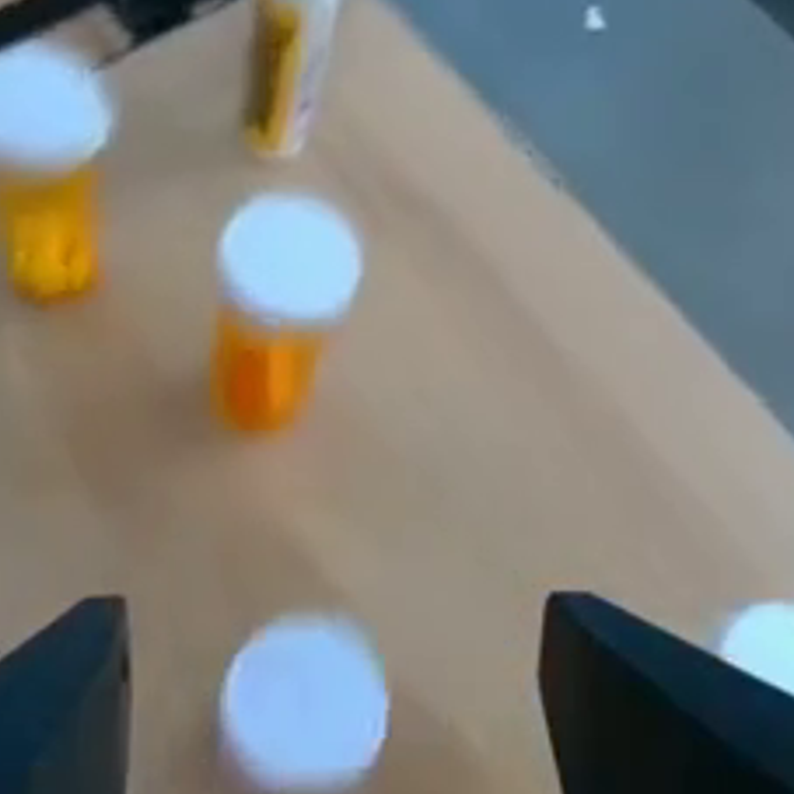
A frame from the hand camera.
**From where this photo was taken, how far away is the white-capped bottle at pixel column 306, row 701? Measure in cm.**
Estimated at 17.7 cm.

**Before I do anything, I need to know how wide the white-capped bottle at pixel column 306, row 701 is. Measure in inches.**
Something like 1.0 in.

